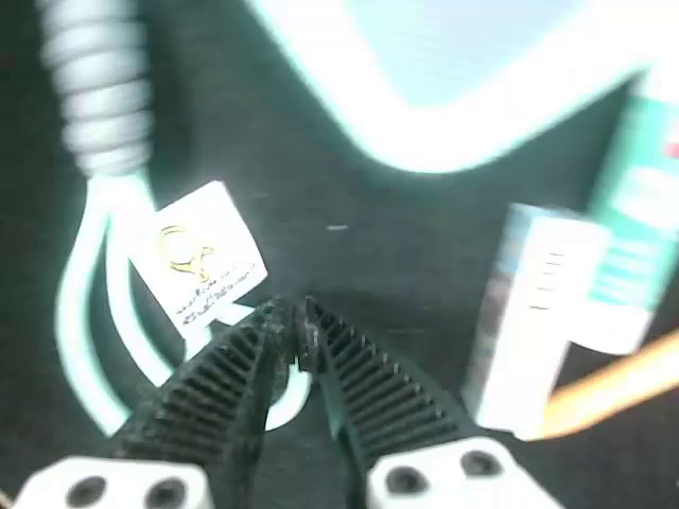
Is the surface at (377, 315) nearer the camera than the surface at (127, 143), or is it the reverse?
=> the surface at (127, 143)
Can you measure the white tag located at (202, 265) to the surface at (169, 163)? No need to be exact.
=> approximately 3 cm
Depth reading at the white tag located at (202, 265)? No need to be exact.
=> approximately 13 cm
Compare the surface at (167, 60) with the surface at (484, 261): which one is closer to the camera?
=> the surface at (167, 60)
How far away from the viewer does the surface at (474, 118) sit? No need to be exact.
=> approximately 12 cm
